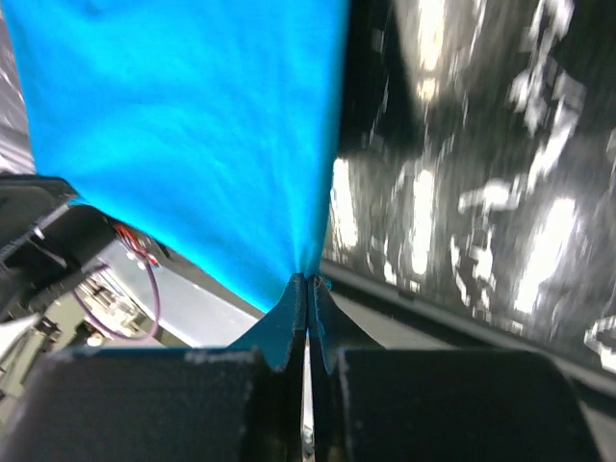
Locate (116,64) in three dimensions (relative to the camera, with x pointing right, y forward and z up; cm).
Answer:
(-9.5, 18.2, 8.3)

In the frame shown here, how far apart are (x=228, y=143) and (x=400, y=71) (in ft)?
0.259

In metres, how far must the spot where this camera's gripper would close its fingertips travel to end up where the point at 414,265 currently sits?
0.069

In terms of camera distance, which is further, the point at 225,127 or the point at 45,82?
the point at 45,82

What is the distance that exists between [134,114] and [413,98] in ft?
0.463

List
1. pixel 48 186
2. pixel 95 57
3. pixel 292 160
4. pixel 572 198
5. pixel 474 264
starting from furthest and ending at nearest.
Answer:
pixel 48 186 > pixel 95 57 > pixel 474 264 > pixel 292 160 > pixel 572 198

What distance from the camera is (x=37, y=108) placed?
0.221m

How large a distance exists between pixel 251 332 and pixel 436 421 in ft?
0.215

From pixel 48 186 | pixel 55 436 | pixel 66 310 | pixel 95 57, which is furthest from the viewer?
pixel 66 310

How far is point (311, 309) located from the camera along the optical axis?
107mm

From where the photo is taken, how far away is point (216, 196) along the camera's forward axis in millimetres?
178

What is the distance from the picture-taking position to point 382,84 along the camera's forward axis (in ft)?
0.433

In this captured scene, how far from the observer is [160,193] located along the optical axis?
203 mm

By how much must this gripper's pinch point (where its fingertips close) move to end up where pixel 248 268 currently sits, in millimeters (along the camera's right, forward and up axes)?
(-27, 21, 5)

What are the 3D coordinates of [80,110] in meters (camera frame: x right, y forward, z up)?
(-0.131, 0.210, 0.070)

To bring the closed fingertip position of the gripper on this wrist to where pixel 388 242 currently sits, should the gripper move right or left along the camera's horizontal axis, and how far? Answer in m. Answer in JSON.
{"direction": "right", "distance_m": 0.041}

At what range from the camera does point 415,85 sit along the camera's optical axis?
0.125m

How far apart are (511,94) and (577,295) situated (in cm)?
8.8

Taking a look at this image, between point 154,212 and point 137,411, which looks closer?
point 137,411

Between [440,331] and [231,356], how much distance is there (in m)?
0.212

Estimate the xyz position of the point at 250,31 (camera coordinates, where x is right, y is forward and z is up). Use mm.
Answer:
(-22, 135, 74)

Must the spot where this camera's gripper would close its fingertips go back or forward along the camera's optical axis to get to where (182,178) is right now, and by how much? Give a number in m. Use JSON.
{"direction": "forward", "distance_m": 0.040}

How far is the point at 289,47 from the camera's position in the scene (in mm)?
130

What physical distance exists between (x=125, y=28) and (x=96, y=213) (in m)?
0.306

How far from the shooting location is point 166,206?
7.95 inches

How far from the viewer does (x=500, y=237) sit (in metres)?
0.148

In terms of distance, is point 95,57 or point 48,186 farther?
point 48,186
